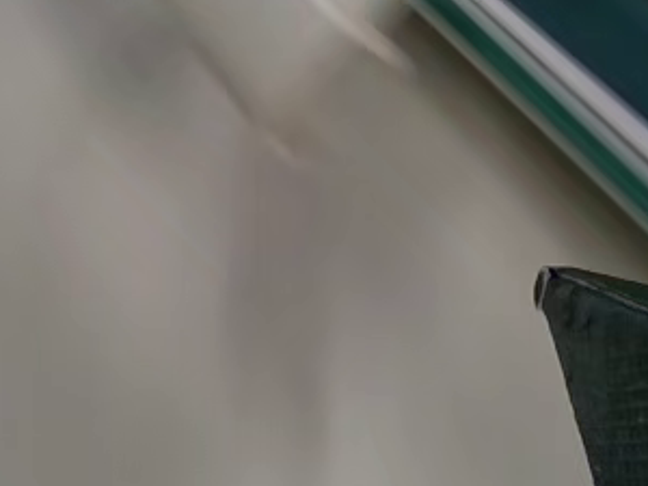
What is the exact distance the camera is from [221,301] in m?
0.202

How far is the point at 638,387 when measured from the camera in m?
0.086

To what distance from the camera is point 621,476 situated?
3.50 inches

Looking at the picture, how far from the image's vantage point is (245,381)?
0.187 metres

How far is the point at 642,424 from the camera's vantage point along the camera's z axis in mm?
85

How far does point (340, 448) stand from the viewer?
0.181m

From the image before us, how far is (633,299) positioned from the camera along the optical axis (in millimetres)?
88

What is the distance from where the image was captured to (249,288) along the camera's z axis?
207 millimetres
